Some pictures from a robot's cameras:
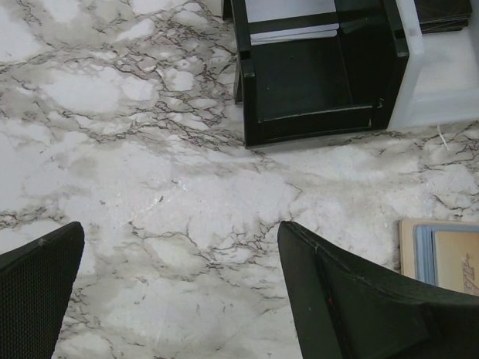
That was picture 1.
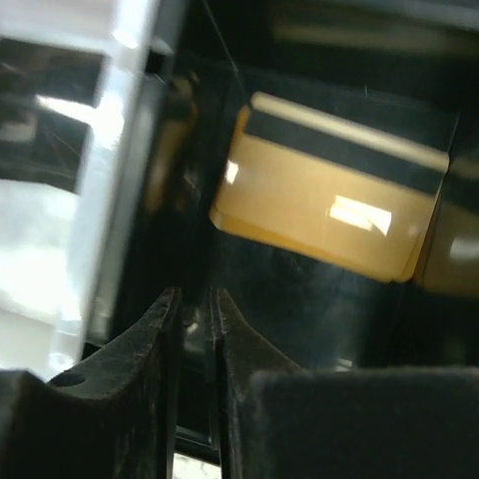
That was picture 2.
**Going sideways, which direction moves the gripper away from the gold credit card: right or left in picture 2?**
left

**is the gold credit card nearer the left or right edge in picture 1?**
right

